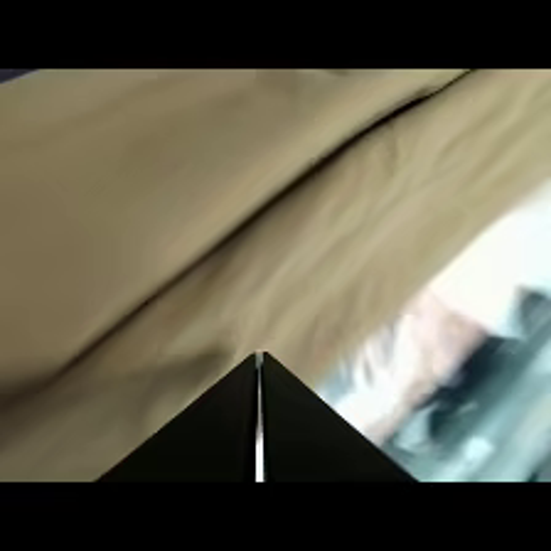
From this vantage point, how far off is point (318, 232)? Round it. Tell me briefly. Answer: Somewhere near 26 cm.
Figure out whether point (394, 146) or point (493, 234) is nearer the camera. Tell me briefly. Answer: Point (394, 146), I think.
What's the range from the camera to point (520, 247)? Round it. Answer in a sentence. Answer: Its depth is about 41 cm.
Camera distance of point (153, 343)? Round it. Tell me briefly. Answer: Somewhere near 22 cm.
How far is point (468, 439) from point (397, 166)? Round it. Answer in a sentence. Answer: My estimate is 31 cm.
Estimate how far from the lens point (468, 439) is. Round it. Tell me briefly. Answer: Roughly 50 cm.
